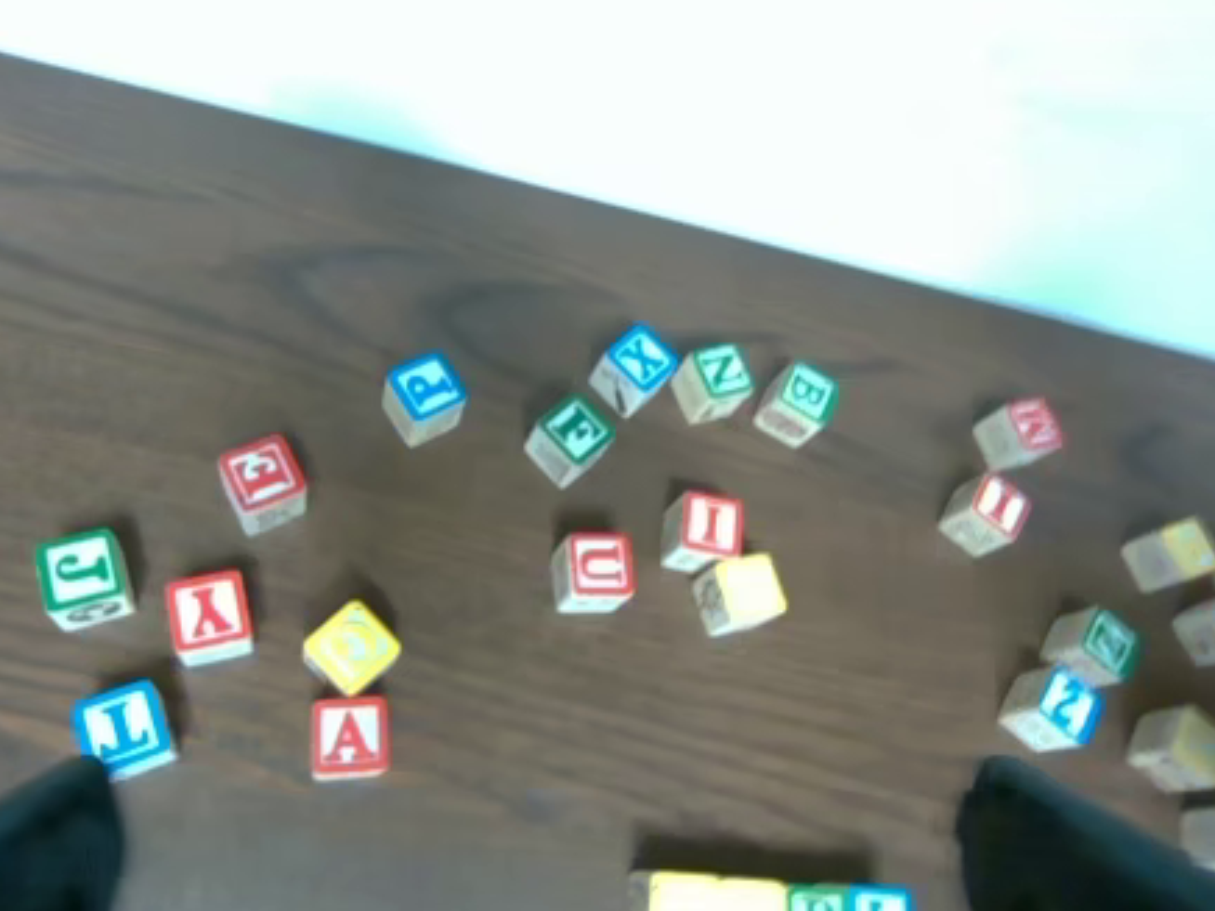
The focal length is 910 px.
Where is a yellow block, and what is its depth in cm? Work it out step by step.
Pixel: (349, 650)
Endpoints: (326, 675), (379, 621)
Size in the image = √((379 - 326)² + (675 - 621)²) = 76 px
True size ≈ 3.1 cm
Depth = focal length × true size / size in the image = 910 × 3.1 / 76 = 37.1 cm
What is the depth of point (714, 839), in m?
0.418
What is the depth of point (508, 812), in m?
0.401
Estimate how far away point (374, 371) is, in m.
0.466
